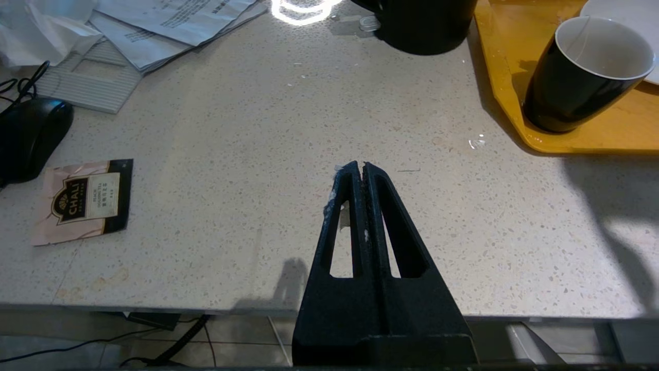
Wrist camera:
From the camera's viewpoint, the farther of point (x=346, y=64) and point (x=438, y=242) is point (x=346, y=64).
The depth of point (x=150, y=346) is 1.020 m.
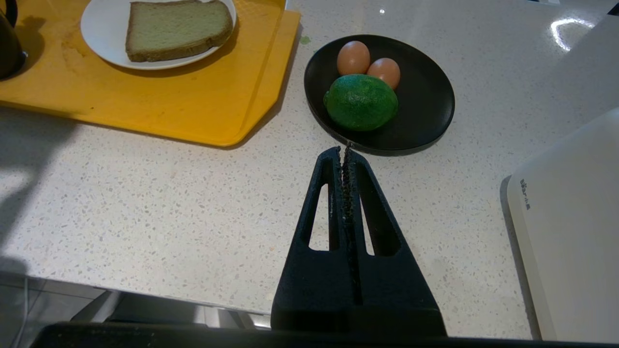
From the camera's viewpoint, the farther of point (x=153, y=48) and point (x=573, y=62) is point (x=573, y=62).
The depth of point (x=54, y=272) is 0.288 m.
